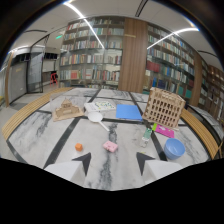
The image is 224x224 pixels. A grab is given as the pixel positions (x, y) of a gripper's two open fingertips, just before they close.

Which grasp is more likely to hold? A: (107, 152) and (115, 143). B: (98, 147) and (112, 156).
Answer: A

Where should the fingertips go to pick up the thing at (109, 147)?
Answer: [[101, 147], [118, 148]]

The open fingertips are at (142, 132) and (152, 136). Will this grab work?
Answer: Yes

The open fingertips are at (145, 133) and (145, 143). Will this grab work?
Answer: No

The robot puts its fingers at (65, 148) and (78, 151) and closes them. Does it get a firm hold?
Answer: No

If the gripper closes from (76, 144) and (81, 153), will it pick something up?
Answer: Yes

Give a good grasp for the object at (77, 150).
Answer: [[73, 149], [84, 147]]

